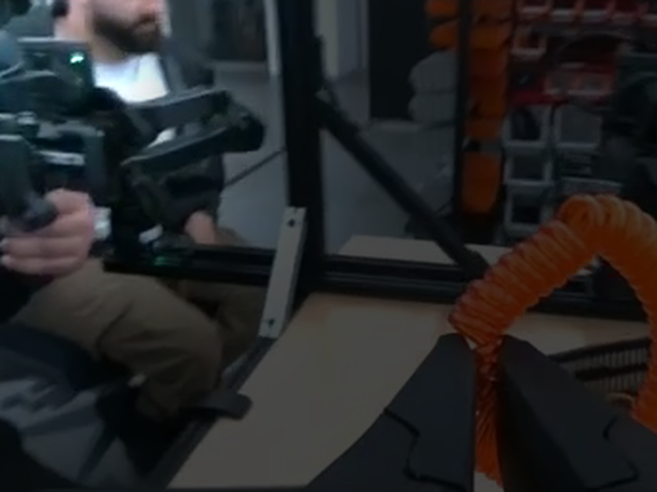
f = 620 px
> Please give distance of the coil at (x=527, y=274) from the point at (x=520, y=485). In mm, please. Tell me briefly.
They're about 34 mm apart.
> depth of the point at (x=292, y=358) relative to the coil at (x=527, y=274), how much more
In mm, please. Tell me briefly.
530 mm more distance.
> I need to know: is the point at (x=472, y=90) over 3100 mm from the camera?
no
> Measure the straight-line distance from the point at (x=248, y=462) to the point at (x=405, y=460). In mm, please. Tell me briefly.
Somewhere around 466 mm.
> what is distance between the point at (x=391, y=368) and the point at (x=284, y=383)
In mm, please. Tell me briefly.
The distance is about 103 mm.
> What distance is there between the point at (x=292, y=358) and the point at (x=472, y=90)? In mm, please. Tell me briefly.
That's roughly 2073 mm.
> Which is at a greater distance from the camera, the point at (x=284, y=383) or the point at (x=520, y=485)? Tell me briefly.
My answer is the point at (x=284, y=383).
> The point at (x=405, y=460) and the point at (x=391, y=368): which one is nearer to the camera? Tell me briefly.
The point at (x=405, y=460) is the nearer one.
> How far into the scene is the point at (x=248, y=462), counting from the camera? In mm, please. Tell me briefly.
Depth: 498 mm.
